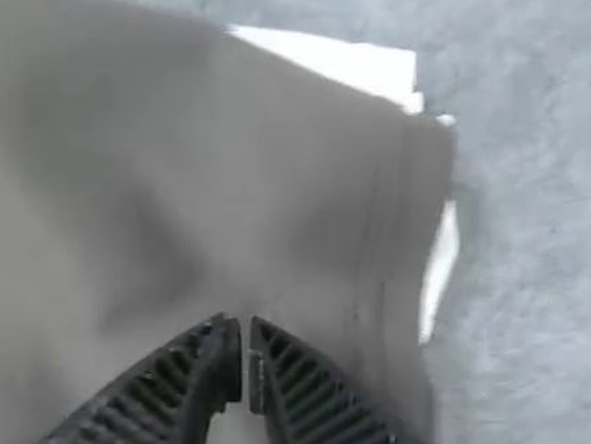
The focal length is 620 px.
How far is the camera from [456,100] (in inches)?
7.97

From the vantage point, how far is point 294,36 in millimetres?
191

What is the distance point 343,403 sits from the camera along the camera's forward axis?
0.10 m

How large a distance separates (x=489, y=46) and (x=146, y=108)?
11.4cm

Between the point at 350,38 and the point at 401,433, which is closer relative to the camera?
the point at 401,433

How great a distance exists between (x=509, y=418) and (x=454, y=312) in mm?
45

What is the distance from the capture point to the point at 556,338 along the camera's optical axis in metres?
0.22

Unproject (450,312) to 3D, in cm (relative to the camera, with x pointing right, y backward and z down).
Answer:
(5.3, -21.1, 3.1)

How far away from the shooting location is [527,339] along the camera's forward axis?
216mm

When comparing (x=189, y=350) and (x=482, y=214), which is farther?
(x=482, y=214)

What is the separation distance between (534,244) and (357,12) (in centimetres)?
9.7

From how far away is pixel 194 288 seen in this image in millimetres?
151

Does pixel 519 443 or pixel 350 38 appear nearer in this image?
pixel 350 38

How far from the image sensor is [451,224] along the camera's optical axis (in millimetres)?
206

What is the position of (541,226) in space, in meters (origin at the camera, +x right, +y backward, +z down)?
(0.083, -0.212, 0.002)

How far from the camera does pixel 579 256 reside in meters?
0.21

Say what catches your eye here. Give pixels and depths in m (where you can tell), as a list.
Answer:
- olive-grey shirt [56, 179]
- white shirt [354, 63]: 0.193 m

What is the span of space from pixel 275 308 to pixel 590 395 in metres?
0.14
